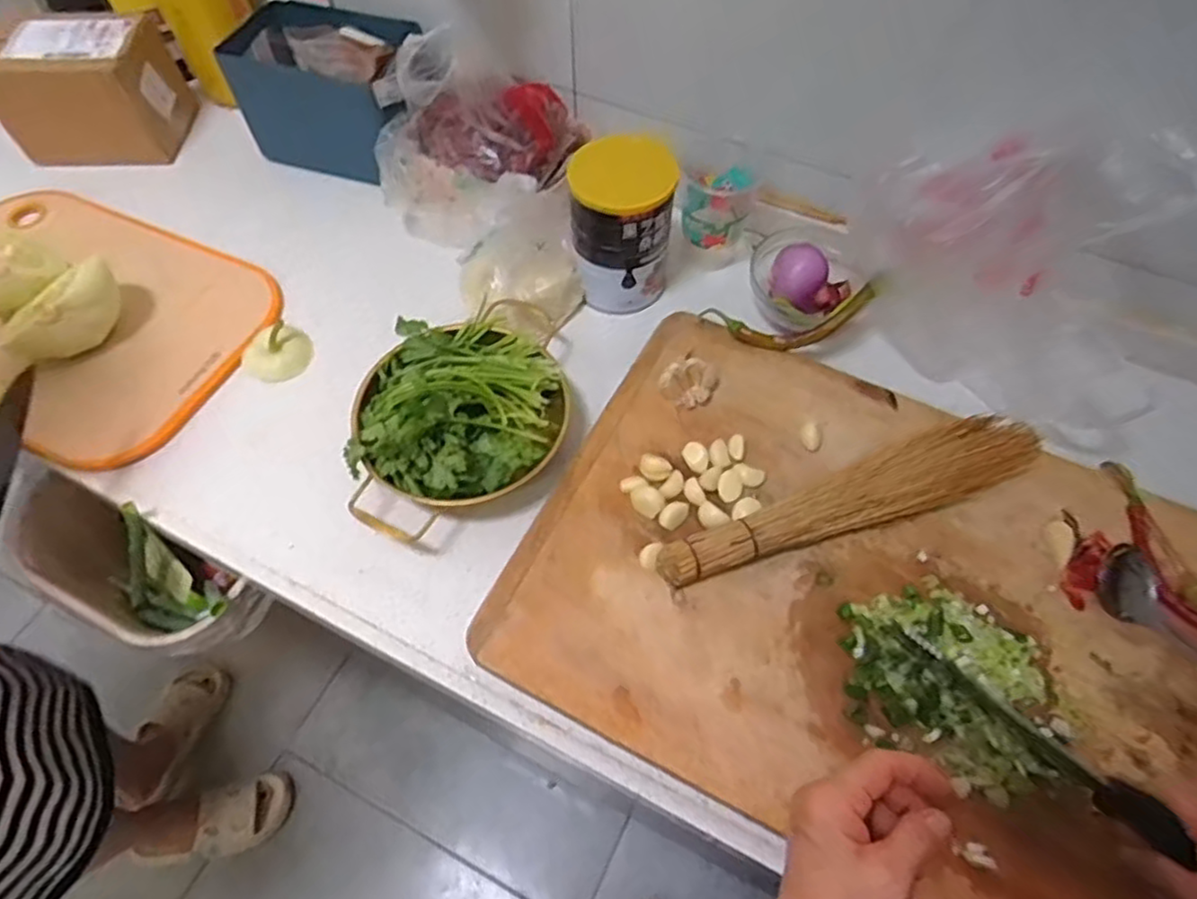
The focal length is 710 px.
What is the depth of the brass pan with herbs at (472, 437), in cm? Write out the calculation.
Opposite edges: (409, 320), (409, 545)
Real size across the line of sight: about 20.3 cm
Apparent size = 545 - 320 = 225 px
Depth = focal length * real size / apparent size = 710 * 20.3 / 225 = 64.1 cm
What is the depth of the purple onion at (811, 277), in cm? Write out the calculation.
Opposite edges: (769, 288), (849, 289)
Real size across the line of sight: about 8.1 cm
Apparent size = sqrt((849 - 769)^2 + (289 - 288)^2) = 80 px
Depth = focal length * real size / apparent size = 710 * 8.1 / 80 = 71.9 cm
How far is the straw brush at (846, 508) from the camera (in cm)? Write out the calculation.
Opposite edges: (661, 577), (1031, 429)
Real size across the line of sight: about 33.0 cm
Apparent size = sqrt((1031 - 661)^2 + (577 - 429)^2) = 399 px
Depth = focal length * real size / apparent size = 710 * 33.0 / 399 = 58.7 cm
